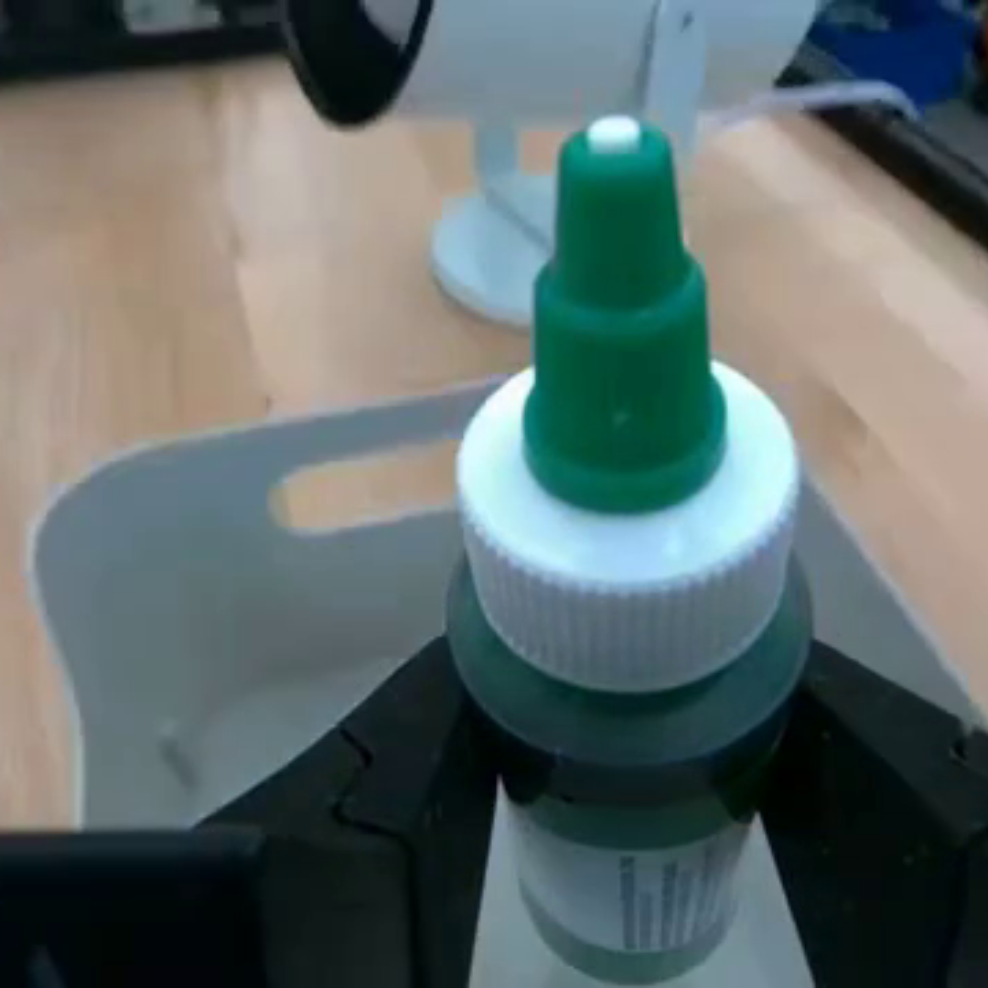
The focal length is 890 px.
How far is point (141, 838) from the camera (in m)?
0.036
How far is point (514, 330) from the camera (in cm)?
33.3
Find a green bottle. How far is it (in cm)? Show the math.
Position in the image: (629, 599)
Opposite edges: (467, 550), (789, 550)
Apparent span = 789 − 467 = 322 px
True span ≈ 2.6 cm
Depth = focal length × true span ÷ apparent span = 890 × 2.6 ÷ 322 = 7.2 cm
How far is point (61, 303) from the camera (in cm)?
34.0
